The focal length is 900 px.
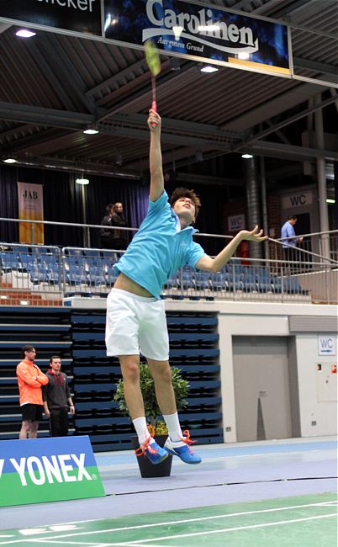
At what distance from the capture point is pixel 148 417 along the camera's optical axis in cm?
1191

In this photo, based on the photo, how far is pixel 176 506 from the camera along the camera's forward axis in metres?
6.84

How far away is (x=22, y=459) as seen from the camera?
7617 millimetres

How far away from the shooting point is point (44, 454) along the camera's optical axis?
779 centimetres

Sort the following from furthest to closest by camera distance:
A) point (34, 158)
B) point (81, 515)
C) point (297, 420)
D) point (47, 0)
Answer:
point (34, 158)
point (297, 420)
point (47, 0)
point (81, 515)

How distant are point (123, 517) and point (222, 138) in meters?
22.0

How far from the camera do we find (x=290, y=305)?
75.3ft

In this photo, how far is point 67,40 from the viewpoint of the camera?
2208cm

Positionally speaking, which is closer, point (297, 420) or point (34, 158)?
point (297, 420)

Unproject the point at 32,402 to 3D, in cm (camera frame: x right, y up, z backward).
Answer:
(-248, -235, -1628)

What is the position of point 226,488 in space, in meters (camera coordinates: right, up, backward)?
(0.52, -1.93, -8.06)

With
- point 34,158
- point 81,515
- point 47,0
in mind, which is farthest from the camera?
point 34,158

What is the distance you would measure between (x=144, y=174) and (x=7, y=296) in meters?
13.4

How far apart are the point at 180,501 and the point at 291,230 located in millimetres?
19110

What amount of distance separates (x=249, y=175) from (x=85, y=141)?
6.79 metres

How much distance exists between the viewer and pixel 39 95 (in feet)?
77.3

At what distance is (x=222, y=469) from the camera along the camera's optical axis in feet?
36.3

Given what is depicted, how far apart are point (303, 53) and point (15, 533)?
18639 mm

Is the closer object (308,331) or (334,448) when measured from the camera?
(334,448)

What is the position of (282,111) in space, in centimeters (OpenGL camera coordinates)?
(329, 472, -2609)

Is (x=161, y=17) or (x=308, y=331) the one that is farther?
(x=308, y=331)

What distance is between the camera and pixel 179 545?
487 centimetres

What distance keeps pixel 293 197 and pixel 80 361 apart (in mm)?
14741
